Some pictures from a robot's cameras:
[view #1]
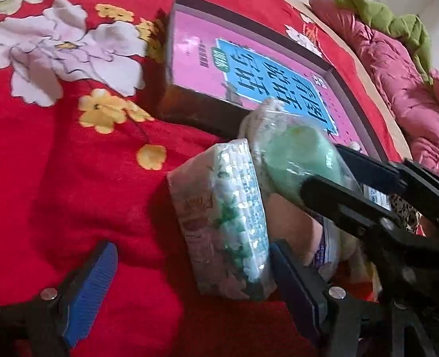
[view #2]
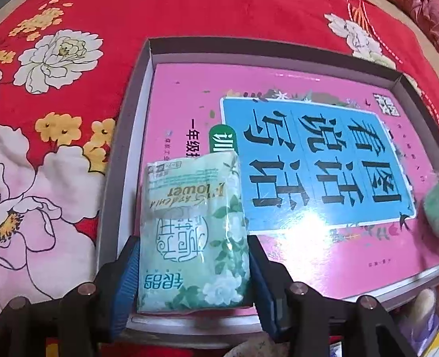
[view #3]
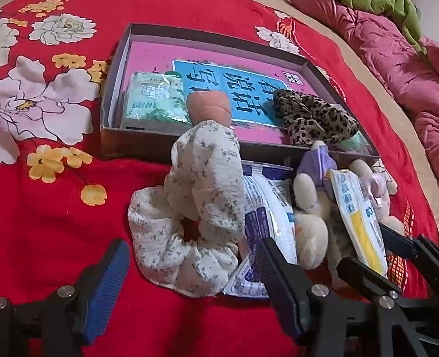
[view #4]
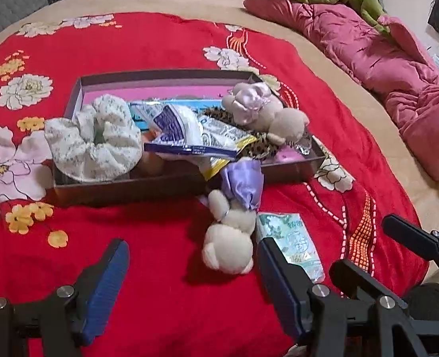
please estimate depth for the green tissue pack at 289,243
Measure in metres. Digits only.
0.217
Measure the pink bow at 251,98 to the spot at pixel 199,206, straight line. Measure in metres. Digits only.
0.140
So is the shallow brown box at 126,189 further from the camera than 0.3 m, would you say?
no
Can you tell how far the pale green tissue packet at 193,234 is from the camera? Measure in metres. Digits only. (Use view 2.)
0.106
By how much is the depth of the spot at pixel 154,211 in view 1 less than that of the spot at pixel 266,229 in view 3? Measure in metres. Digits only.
0.026
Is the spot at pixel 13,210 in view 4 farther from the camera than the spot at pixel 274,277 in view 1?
yes
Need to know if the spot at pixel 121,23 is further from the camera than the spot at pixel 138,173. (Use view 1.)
yes
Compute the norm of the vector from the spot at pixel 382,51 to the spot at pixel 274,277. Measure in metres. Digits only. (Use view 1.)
1.120
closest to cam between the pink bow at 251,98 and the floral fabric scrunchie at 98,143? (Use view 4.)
floral fabric scrunchie
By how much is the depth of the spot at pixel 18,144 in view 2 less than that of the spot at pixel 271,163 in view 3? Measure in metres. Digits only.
0.066
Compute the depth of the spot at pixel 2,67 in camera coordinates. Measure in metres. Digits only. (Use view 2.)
0.170
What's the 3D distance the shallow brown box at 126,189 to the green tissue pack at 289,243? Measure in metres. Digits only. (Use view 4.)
0.157
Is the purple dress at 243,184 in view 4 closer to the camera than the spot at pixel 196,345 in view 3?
no
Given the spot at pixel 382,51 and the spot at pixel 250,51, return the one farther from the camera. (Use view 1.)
spot at pixel 382,51
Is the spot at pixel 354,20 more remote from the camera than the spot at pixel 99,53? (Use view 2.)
yes
